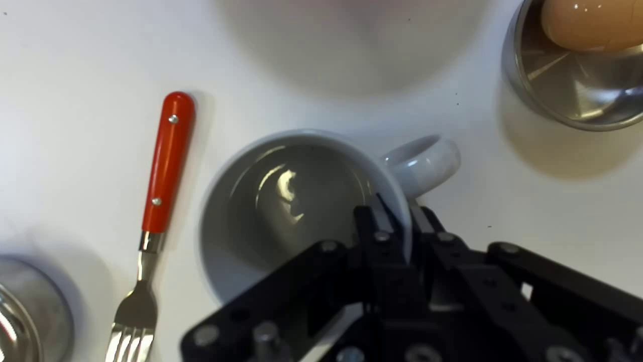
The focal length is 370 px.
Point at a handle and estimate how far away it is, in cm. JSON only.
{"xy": [177, 112], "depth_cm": 21.9}
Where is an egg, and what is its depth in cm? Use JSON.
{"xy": [588, 25], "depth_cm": 18.6}
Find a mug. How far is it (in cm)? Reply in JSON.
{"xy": [289, 189], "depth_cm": 20.7}
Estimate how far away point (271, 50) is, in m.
0.222
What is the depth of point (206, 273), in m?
0.163
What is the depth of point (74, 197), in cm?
23.7
